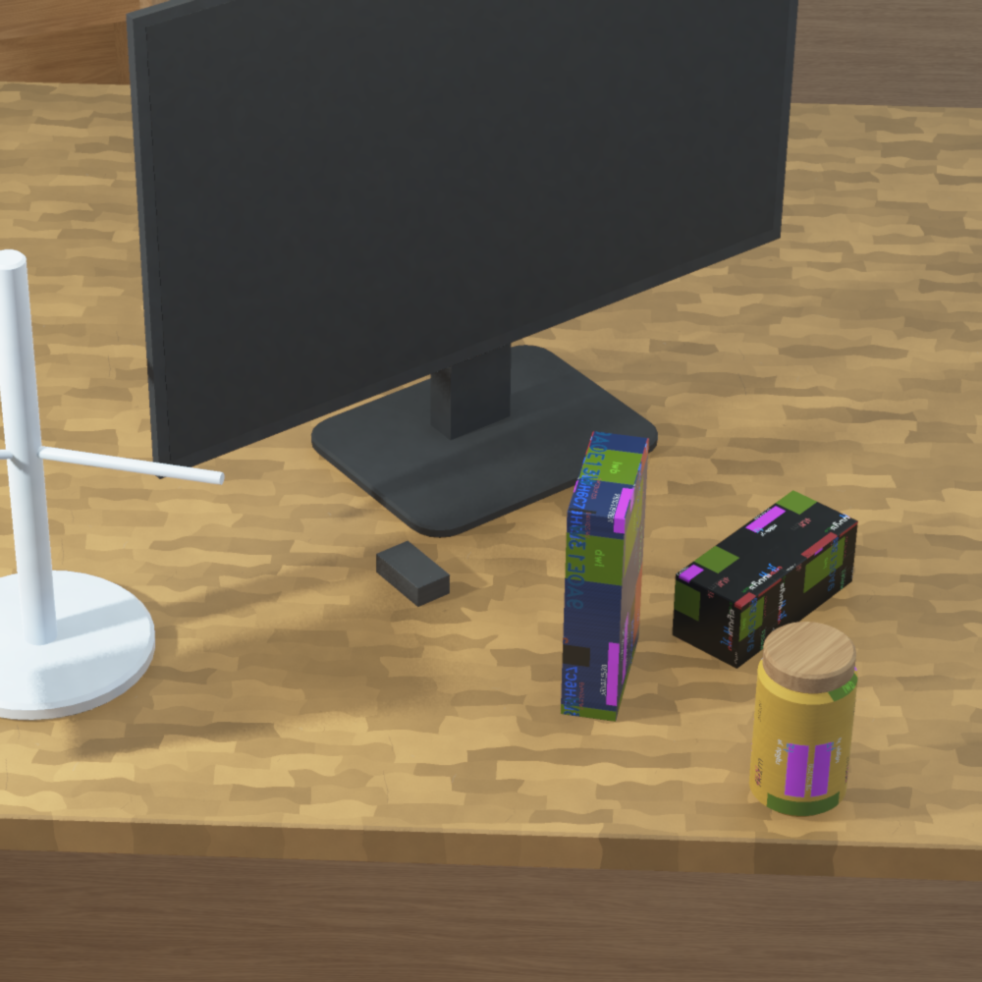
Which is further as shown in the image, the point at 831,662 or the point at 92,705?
the point at 92,705

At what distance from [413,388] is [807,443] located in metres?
0.300

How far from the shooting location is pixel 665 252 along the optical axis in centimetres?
232.5

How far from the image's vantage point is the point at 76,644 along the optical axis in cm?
207.9

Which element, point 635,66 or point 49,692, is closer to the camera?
point 49,692

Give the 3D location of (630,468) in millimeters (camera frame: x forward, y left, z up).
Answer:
(1992, -90, 14)

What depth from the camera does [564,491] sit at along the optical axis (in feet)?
7.409

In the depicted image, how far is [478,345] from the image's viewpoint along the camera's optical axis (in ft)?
7.380

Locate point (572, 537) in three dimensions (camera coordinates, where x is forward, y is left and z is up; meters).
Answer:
(1.963, -0.051, -0.030)

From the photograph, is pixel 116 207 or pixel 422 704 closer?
pixel 422 704

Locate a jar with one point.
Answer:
(803, 719)

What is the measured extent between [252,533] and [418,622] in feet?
0.517

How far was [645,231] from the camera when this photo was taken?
2300 millimetres

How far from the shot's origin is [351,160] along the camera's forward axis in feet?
6.849

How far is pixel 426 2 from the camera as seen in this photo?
6.765 ft

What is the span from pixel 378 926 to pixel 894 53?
6.347 ft

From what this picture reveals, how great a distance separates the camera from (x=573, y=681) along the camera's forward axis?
6.656 ft

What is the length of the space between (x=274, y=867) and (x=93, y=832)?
1.024 metres
